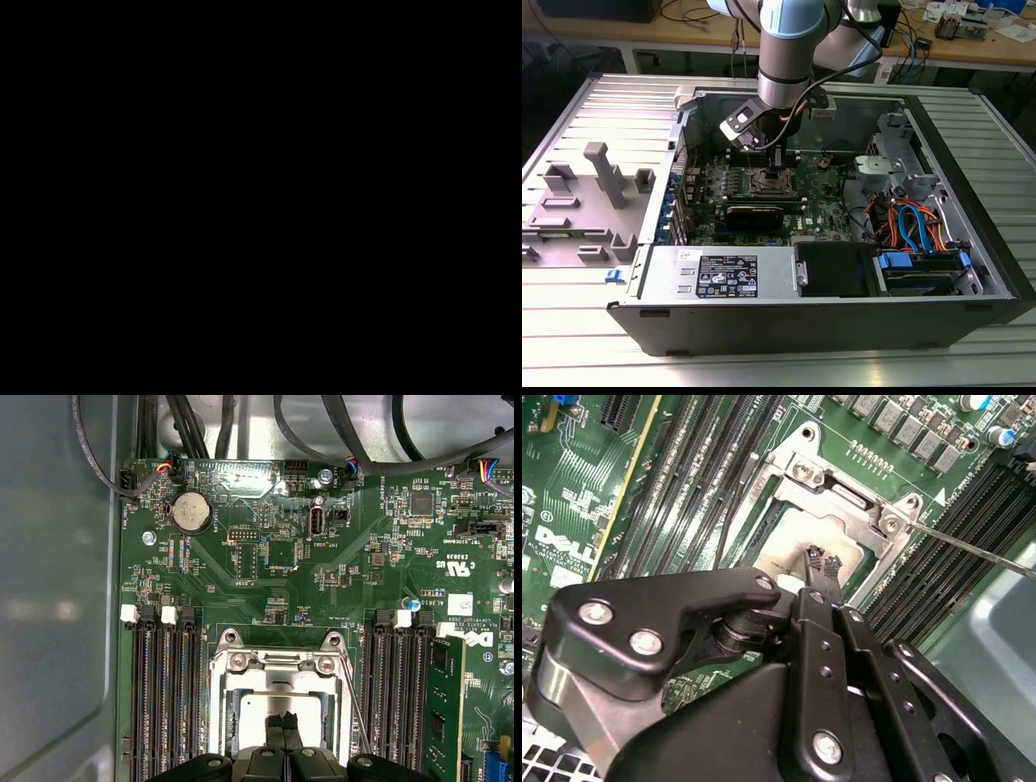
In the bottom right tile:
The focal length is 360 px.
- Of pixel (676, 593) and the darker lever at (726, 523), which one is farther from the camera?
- The darker lever at (726, 523)
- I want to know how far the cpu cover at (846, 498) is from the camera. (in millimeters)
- 150mm
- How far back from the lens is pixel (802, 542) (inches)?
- 6.2in
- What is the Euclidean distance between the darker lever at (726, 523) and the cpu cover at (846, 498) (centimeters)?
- 5.4cm
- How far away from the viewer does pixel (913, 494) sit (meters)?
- 0.155m
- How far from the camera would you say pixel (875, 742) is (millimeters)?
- 80mm
